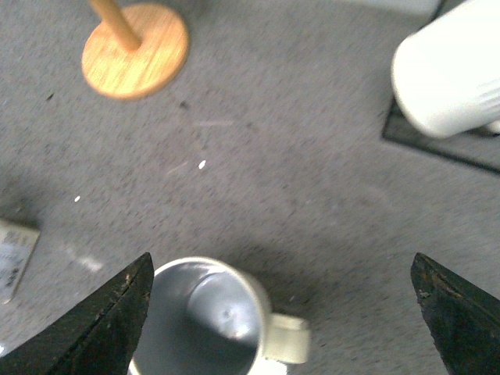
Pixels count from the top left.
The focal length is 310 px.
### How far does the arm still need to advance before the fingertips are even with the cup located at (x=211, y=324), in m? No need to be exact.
0.09 m

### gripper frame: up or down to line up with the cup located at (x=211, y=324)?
down

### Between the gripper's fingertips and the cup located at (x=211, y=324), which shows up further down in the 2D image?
the cup located at (x=211, y=324)

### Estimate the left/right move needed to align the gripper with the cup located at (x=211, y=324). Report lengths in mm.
41 mm left

